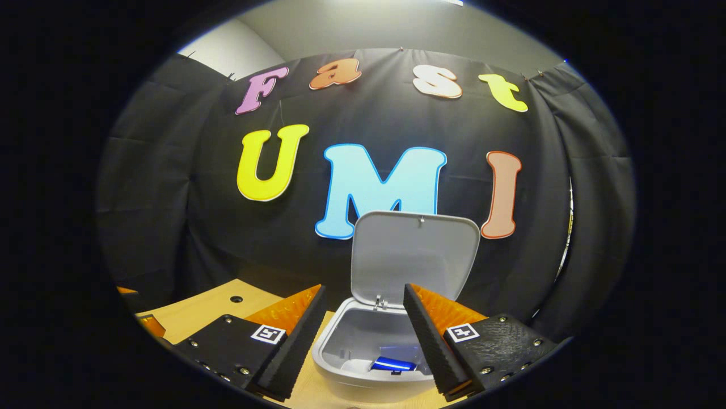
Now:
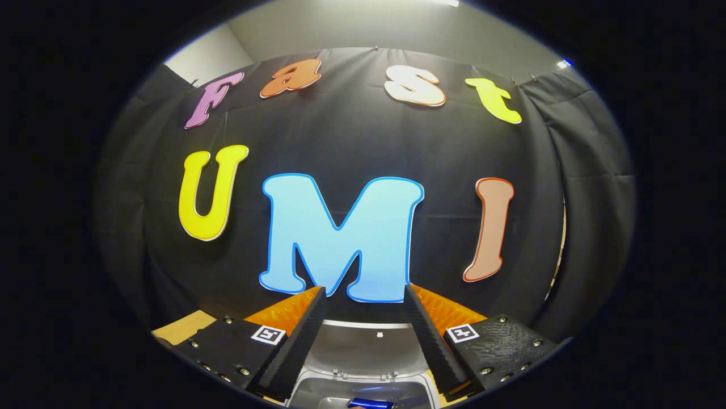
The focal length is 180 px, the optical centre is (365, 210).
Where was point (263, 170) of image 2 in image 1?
[321, 143]
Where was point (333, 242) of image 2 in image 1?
[380, 192]
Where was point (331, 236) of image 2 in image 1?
[378, 187]
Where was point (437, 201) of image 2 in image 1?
[456, 166]
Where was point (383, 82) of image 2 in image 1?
[411, 79]
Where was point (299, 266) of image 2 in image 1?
[351, 213]
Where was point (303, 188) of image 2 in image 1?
[357, 154]
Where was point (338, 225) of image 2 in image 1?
[383, 180]
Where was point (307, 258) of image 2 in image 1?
[358, 206]
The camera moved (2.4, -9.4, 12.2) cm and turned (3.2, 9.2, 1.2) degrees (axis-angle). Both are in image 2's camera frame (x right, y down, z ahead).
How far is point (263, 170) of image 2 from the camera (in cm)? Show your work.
Match in image 1: (321, 143)
Lens distortion: too large to triangulate
Depth ≈ 35.9 cm
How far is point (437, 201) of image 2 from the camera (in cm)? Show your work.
Match in image 1: (456, 166)
Lens distortion: too large to triangulate
Depth ≈ 35.5 cm
